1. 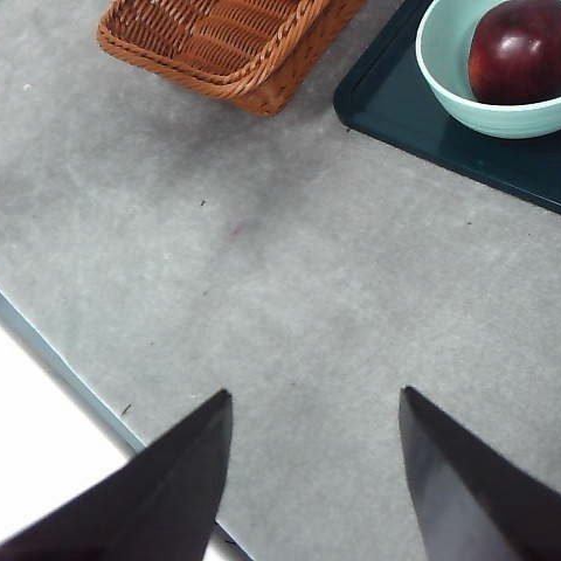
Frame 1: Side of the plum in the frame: right.
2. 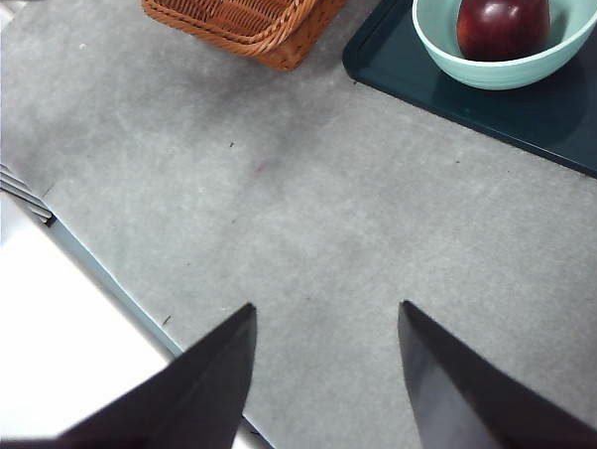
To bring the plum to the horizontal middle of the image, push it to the left.
